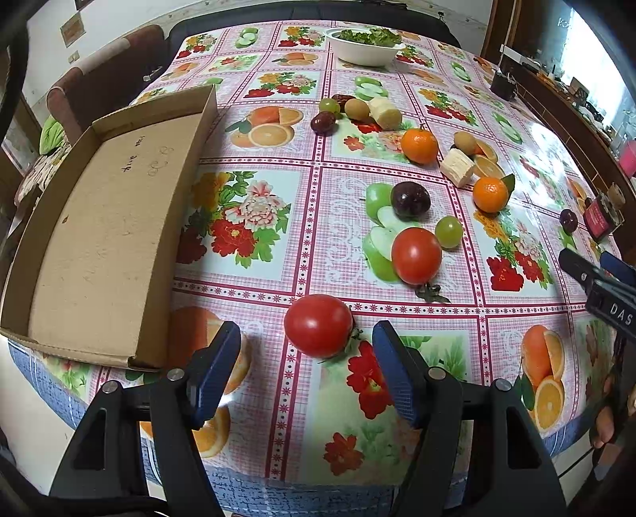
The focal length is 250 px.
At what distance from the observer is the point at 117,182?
18.9 cm

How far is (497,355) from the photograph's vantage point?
11.6 cm

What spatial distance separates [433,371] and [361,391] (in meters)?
0.052

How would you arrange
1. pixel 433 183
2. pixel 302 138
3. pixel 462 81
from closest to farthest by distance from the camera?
1. pixel 433 183
2. pixel 302 138
3. pixel 462 81

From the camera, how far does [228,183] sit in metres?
0.190

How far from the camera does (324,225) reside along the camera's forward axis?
0.553 feet

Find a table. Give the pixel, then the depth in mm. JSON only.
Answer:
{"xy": [279, 246], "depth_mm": 161}

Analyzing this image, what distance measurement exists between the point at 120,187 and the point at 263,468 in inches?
10.32

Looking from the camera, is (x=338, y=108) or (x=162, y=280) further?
(x=338, y=108)

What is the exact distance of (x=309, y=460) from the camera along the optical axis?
0.093 m

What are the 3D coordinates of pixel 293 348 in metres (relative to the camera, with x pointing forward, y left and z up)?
(0.128, 0.007, -0.048)

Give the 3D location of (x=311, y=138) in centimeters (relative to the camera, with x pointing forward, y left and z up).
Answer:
(21.7, -0.5, 11.8)

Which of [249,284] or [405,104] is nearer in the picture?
[249,284]

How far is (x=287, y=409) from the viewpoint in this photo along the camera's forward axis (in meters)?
0.109

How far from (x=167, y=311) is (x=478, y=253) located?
22.2cm

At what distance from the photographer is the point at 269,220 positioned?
0.171 meters

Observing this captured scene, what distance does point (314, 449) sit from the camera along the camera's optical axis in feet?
0.316

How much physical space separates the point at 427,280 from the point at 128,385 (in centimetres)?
19.7
